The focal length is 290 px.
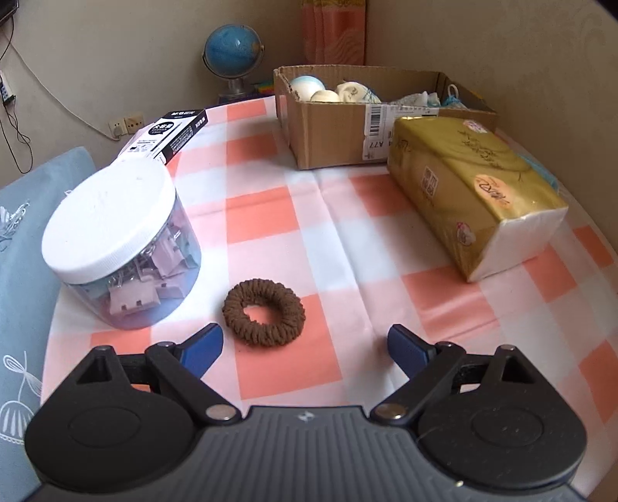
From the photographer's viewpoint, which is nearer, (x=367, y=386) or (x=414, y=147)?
(x=367, y=386)

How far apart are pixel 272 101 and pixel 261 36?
2.757ft

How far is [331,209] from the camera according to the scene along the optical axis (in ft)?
0.743

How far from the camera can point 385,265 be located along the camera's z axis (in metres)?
0.190

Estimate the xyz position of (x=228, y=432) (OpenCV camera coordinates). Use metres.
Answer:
(-0.017, 0.039, 0.054)

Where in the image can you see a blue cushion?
(22, 232)

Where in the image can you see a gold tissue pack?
[471, 185]

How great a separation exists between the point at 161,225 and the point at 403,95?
0.345m

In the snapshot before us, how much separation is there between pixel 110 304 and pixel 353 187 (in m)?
0.208

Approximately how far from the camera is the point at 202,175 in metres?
0.270

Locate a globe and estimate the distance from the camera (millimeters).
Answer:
(233, 50), 759 millimeters

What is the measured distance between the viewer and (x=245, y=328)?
153mm

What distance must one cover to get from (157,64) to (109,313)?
1178 millimetres

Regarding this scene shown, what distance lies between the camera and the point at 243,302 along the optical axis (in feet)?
0.553

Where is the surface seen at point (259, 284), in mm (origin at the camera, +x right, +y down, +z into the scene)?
(-28, 15, 170)

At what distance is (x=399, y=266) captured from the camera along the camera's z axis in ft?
0.620

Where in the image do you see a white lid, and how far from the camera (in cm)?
(115,239), 12.1 cm

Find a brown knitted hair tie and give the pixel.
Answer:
[264,312]

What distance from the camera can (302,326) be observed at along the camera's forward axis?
6.26 inches

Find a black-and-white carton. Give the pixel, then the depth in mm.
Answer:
(165,133), 301 mm

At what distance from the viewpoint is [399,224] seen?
0.703ft

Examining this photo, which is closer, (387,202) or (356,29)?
(387,202)

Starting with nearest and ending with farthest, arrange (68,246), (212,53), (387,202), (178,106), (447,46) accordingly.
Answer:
(68,246), (387,202), (447,46), (212,53), (178,106)
